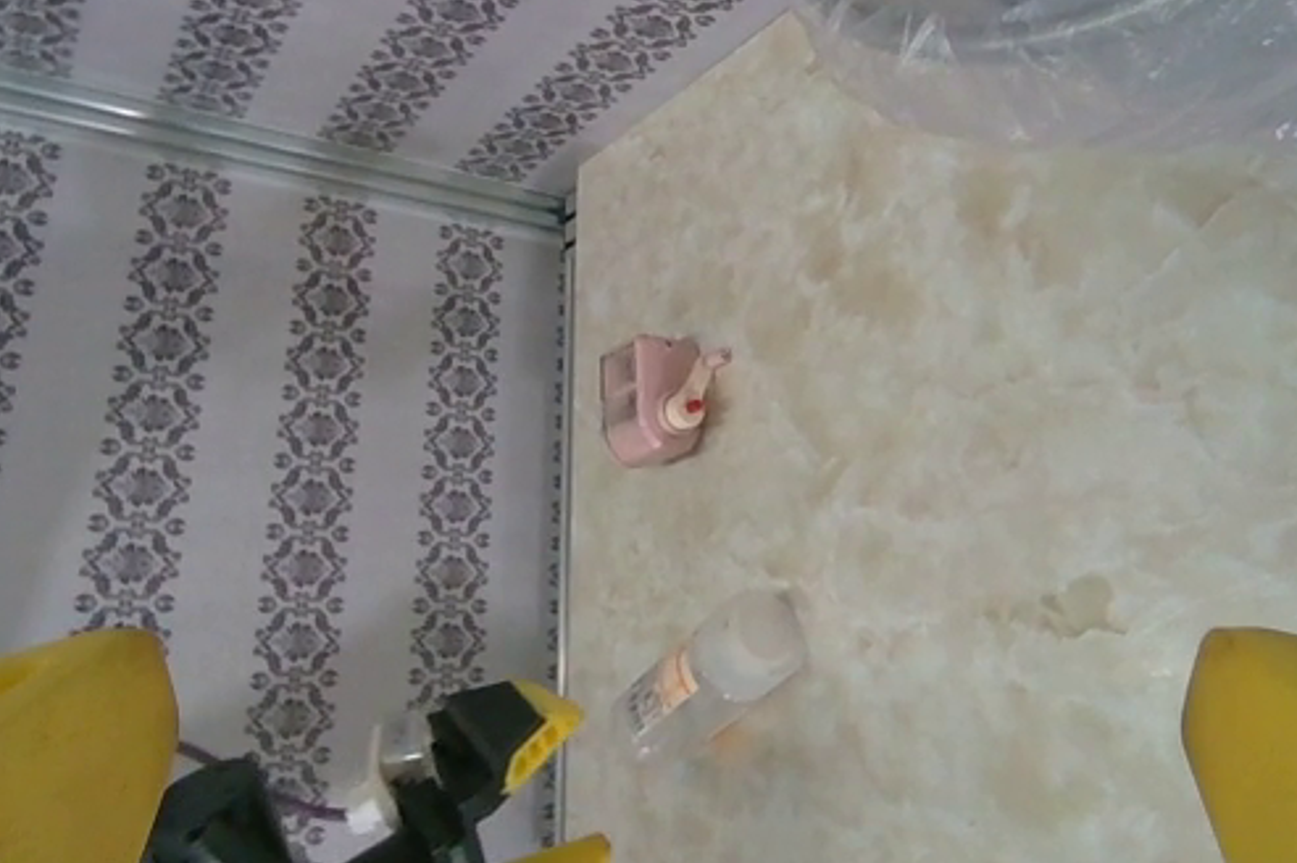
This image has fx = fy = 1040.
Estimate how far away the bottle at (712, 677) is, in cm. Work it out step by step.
Physical size ≈ 5.6 cm
Edge pixels: (684, 642), (741, 714)
Size in pixels = √((741 − 684)² + (714 − 642)²) = 92 px
Distance = focal length × physical size ÷ size in pixels = 1040 × 5.6 ÷ 92 = 63.3 cm
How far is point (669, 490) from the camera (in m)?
0.791
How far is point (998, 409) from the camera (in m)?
0.542
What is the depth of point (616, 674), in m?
0.810
